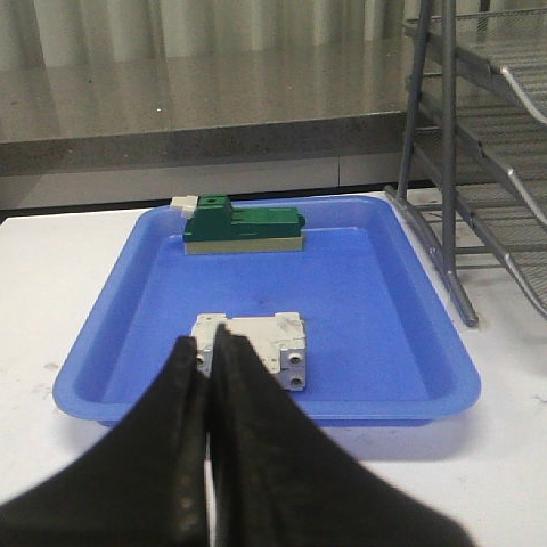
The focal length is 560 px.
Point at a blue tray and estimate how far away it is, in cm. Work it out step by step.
Location: (389, 361)
Opposite edges: (91, 310), (445, 310)
Span in the image = 445 − 91 = 354 px
Physical span ≈ 25.7 cm
Depth = focal length × physical span ÷ span in the image = 560 × 25.7 ÷ 354 = 40.7 cm
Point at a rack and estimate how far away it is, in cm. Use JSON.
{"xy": [505, 173], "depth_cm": 36.0}
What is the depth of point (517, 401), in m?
0.35
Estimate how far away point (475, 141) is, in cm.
40.1
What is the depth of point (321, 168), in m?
0.67
